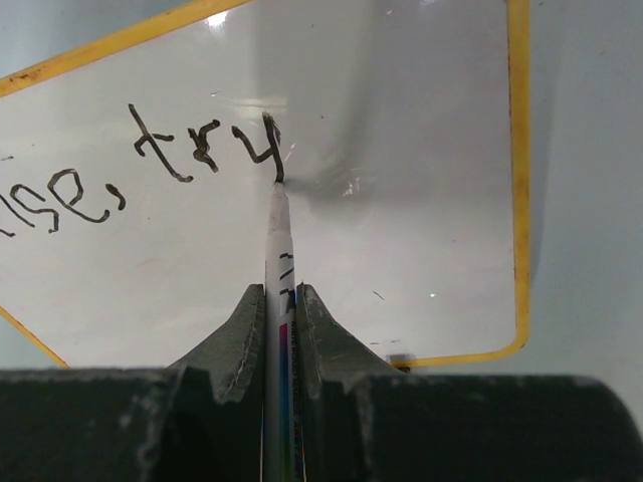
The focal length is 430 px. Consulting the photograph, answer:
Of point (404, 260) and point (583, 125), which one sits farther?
point (583, 125)

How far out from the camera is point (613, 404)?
0.036 metres

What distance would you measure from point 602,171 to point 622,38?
81mm

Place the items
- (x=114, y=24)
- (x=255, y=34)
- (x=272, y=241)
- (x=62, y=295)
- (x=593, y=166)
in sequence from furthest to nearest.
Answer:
(x=114, y=24)
(x=593, y=166)
(x=62, y=295)
(x=272, y=241)
(x=255, y=34)

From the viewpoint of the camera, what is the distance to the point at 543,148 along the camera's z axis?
27.5cm

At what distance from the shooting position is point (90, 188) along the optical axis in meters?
0.183

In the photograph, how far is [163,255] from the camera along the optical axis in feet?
0.687

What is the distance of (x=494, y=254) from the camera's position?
19.7cm

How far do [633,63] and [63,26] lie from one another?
0.461m

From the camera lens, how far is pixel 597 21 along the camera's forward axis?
0.905 feet

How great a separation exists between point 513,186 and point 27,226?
0.223 meters

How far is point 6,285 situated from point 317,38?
226 mm

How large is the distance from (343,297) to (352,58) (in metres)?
0.120

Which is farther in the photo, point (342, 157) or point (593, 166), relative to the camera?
point (593, 166)

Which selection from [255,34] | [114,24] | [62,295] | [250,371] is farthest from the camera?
[114,24]

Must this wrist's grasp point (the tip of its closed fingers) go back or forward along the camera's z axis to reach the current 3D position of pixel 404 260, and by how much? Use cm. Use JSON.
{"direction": "forward", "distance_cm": 5.4}

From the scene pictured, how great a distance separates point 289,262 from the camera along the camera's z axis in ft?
0.492

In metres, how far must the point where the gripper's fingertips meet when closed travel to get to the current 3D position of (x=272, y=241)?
0.020

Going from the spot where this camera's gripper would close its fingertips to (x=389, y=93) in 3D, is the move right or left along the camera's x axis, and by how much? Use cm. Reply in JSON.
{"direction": "right", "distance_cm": 3.6}

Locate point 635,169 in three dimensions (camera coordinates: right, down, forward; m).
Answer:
(0.179, -0.041, 0.262)

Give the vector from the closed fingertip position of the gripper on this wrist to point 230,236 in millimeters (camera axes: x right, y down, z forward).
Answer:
(-29, -20, 50)

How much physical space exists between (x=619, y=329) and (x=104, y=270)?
0.934 feet

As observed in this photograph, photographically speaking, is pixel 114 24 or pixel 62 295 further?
pixel 114 24

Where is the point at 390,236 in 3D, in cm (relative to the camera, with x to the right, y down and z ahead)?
(3.0, -0.2, 19.4)

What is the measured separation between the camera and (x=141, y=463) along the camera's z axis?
2.9 centimetres

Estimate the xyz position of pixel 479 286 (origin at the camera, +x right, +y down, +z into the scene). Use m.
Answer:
(0.074, 0.022, 0.211)

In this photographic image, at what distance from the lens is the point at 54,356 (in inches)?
11.07
